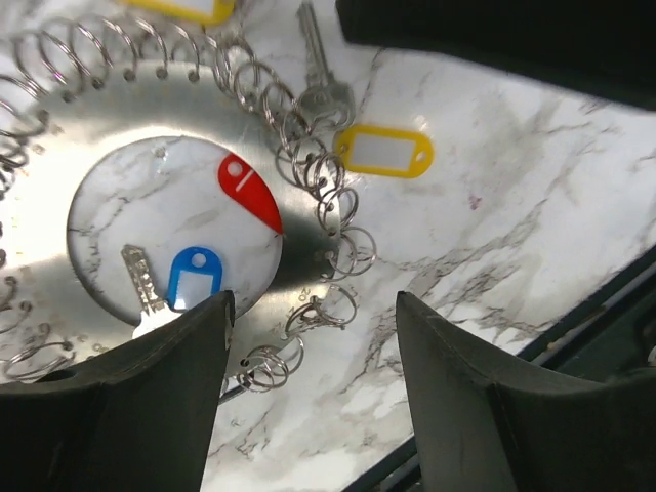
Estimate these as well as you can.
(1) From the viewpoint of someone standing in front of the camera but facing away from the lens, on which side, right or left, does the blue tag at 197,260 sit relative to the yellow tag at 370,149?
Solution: left
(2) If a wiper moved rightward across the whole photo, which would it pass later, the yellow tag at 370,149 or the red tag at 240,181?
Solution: the yellow tag
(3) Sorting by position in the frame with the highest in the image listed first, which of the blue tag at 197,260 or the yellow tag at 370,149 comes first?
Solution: the yellow tag
